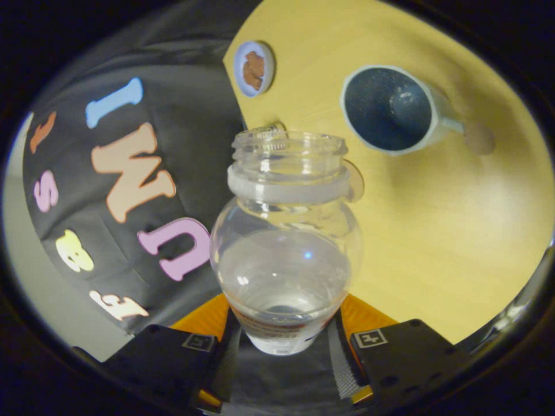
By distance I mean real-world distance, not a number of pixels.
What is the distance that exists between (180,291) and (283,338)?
93.1 centimetres

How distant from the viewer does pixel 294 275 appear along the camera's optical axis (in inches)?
2.63

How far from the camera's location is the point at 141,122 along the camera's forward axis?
1.767 feet

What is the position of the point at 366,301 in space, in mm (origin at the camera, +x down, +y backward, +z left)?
(307, -439, -255)

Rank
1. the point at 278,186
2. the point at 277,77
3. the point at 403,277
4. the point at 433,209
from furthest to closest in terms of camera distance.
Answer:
the point at 277,77 → the point at 403,277 → the point at 433,209 → the point at 278,186

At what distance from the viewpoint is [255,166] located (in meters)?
0.064

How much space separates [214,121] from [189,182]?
301 mm

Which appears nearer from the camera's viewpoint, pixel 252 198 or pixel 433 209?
pixel 252 198

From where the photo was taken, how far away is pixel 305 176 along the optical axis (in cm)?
6.2

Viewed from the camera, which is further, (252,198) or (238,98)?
(238,98)

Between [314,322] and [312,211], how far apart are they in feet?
0.200

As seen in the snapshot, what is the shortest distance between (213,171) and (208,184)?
2.42 inches

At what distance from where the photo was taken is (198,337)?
0.205 ft

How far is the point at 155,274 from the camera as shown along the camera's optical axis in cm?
70.5

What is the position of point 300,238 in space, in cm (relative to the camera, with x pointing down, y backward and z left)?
(1.3, -6.8, -0.8)

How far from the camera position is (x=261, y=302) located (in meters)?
0.068

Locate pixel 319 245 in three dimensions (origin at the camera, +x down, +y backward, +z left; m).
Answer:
(0.016, -0.069, -0.016)

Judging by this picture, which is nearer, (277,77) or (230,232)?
(230,232)

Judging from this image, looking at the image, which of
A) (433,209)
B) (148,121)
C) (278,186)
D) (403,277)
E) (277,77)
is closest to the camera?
(278,186)

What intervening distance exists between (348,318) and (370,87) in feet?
0.680

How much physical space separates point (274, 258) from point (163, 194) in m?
0.751

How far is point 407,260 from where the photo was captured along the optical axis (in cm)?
26.8

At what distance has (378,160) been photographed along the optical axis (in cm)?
24.6
